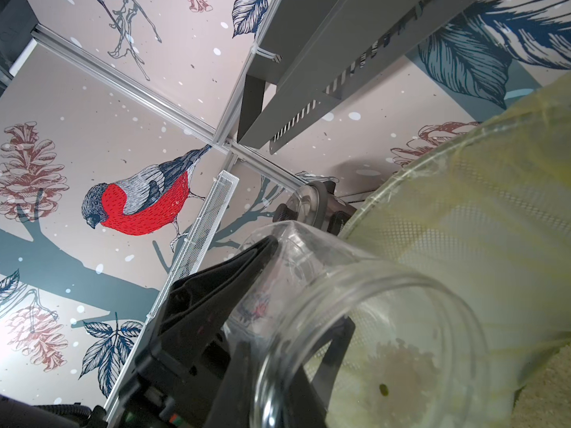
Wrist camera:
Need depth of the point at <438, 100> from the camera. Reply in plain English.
In camera coordinates, the point at <438, 100> has a depth of 421 millimetres.

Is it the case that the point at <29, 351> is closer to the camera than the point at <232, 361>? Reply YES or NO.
NO

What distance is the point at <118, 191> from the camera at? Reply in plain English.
The distance from the camera to the point at <118, 191> comes out to 716 millimetres.

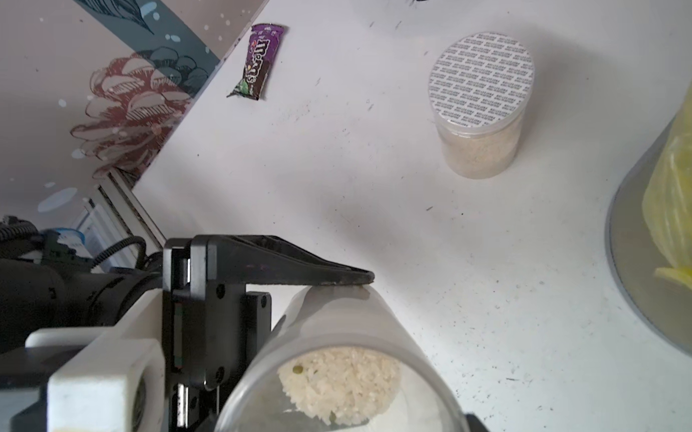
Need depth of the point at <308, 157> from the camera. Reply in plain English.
In camera coordinates, the point at <308, 157> has a depth of 485 millimetres.

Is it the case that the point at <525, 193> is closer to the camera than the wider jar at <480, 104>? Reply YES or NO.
NO

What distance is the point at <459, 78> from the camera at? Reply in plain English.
The distance from the camera to the point at <459, 78> comes out to 302 millimetres.

